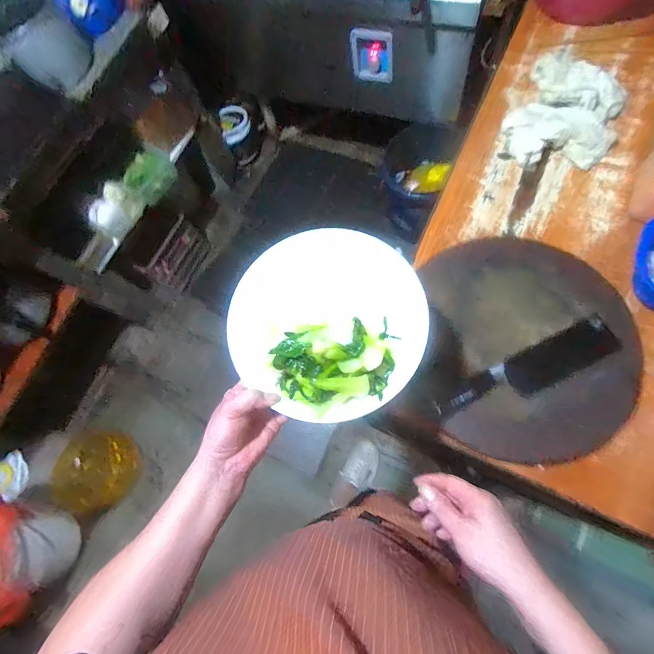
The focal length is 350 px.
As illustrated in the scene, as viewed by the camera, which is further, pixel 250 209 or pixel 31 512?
pixel 250 209

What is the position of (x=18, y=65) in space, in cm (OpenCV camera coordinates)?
(-79.5, -67.5, 90.1)

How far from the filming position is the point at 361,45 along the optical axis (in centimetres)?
114.9

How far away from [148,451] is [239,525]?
1.894 feet

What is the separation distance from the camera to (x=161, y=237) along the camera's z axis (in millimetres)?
1565

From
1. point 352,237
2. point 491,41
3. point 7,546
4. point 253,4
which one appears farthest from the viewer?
point 253,4

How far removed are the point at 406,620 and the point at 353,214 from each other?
1.723 m

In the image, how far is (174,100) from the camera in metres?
1.378

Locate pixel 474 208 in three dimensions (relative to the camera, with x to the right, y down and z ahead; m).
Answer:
(0.292, -0.235, 0.690)

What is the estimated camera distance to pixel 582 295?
1.861 feet

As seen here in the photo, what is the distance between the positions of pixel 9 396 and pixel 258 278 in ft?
4.411

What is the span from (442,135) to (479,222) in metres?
0.857

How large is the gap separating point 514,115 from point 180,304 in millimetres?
1522

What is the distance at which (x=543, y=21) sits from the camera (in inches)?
31.79

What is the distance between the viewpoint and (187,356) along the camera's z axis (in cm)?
166.8

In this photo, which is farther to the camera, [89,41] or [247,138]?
[247,138]

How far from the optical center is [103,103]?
1.136 m

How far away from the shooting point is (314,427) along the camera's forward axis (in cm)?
137.4

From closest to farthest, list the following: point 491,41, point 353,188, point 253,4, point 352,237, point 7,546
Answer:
point 352,237 → point 491,41 → point 7,546 → point 253,4 → point 353,188

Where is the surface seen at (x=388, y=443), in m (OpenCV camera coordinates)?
(0.233, 0.446, 1.334)

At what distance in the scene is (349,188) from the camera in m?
1.800

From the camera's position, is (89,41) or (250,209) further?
(250,209)

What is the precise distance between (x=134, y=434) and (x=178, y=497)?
1.393m
